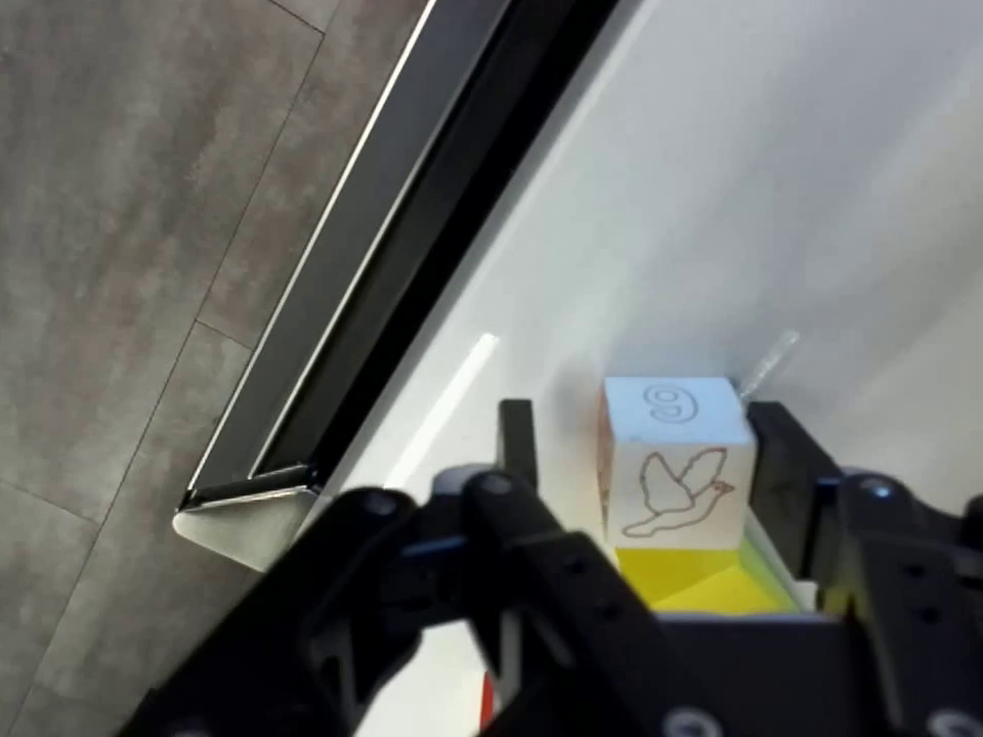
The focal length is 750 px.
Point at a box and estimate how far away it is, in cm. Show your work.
Position in the image: (679, 446)
Endpoints: (677, 378), (677, 548)
Size in pixels = 548 - 378 = 170 px
Real size: about 3.9 cm
Distance from the camera = focal length * real size / size in pixels = 750 * 3.9 / 170 = 17.2 cm
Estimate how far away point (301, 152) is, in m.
1.009
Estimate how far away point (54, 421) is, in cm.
122.1
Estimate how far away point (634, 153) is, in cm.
16.0
